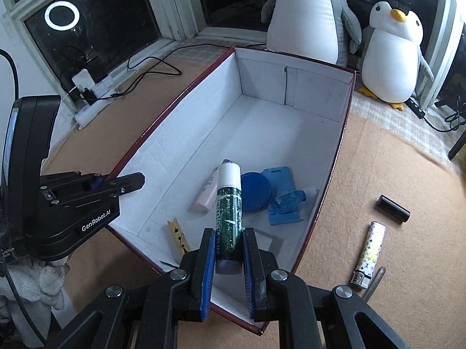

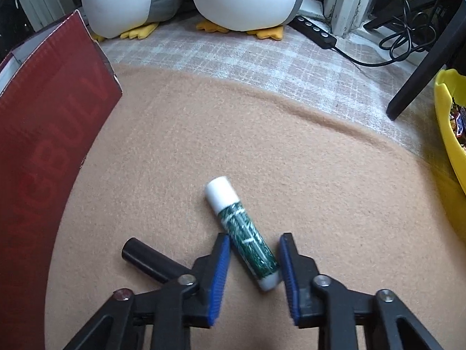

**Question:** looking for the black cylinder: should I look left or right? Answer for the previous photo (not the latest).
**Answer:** Right.

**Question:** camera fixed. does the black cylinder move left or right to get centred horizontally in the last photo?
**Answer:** Right.

